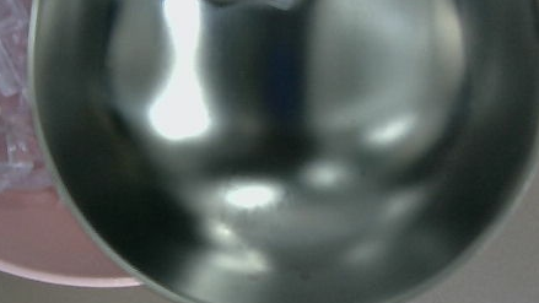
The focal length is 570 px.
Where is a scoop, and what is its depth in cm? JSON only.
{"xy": [290, 167], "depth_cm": 12.6}
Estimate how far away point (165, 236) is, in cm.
11.4
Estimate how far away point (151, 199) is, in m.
0.118
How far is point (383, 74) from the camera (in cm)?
12.6
